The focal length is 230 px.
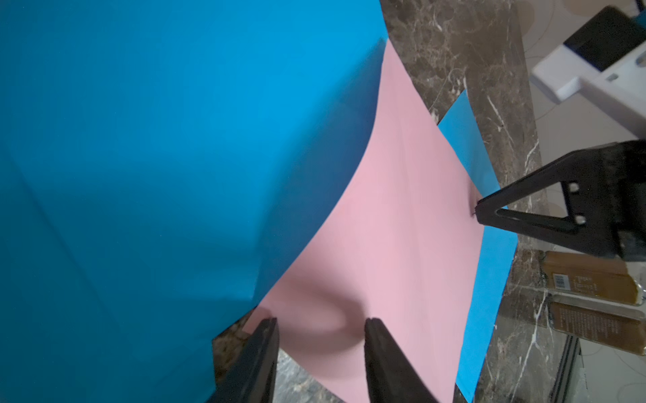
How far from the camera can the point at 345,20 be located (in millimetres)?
130

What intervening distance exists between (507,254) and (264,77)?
12.07 inches

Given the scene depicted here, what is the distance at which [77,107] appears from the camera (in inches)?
2.70

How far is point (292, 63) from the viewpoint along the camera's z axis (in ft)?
0.353

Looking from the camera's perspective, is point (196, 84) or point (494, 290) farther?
point (494, 290)

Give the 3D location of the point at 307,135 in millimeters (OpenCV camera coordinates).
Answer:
(-6, -30, 110)

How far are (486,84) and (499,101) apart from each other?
0.036 m

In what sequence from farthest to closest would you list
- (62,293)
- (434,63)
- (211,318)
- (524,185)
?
(434,63), (524,185), (211,318), (62,293)

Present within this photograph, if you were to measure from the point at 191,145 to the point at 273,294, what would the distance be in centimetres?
6.6

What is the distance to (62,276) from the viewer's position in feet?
0.213

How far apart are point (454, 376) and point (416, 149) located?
0.169m

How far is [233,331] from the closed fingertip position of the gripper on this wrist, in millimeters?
35

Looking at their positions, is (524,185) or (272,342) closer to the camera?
(272,342)

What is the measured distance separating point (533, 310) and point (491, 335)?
0.461 ft

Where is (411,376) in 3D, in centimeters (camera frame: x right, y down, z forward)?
(2.6, 4.7, 6.5)

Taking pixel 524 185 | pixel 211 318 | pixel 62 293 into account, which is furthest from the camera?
pixel 524 185

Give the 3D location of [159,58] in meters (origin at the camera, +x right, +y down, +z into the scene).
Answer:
(-0.057, -0.048, 0.080)

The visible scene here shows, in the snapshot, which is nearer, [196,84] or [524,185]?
[196,84]

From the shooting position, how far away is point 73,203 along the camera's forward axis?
6.7cm

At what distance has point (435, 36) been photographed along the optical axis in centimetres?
19.7

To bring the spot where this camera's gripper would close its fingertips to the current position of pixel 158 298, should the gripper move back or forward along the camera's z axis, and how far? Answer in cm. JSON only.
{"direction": "back", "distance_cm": 1.8}

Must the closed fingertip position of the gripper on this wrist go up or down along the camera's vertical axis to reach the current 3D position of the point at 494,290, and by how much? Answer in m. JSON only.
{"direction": "down", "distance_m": 0.035}

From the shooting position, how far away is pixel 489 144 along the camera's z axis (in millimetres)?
248

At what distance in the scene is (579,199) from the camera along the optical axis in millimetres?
150

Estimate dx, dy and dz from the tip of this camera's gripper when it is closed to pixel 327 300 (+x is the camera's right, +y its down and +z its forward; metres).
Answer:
(0.004, -0.004, 0.019)

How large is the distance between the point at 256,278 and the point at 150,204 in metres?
0.047

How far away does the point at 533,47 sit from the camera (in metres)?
0.383
